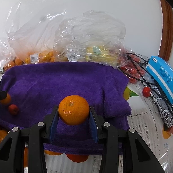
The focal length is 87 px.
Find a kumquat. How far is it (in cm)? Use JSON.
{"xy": [6, 99], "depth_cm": 15.6}
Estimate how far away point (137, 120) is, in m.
0.130
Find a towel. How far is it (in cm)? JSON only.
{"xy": [57, 81], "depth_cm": 23.2}
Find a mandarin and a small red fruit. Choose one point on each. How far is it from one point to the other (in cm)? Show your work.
Mandarin: at (73, 111), depth ≈ 9.6 cm
Small red fruit: at (13, 109), depth ≈ 14.9 cm
Offset across the image ≈ 13.1 cm
Depth offset = 14.9 - 9.6 = 5.3 cm
Total distance = sqrt(offset across the image^2 + depth offset^2) = sqrt(13.1^2 + 5.3^2) = 14.1 cm
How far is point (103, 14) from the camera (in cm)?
9.7
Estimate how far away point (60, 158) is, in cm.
10.0
